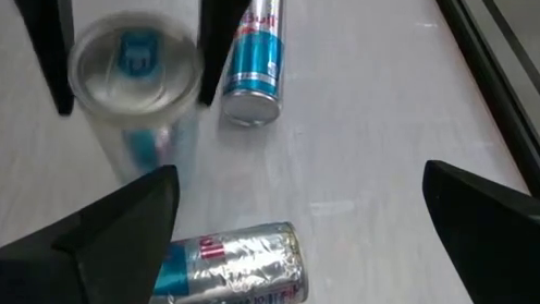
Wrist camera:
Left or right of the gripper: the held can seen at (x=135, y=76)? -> Left.
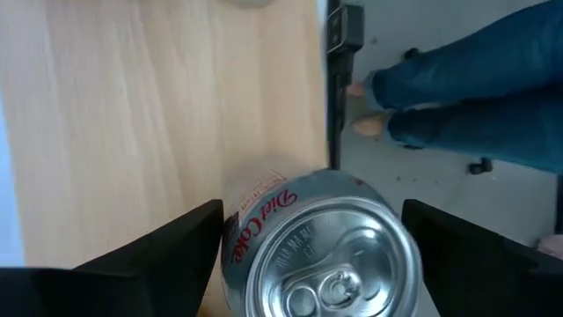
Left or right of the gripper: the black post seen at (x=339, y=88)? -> Right.
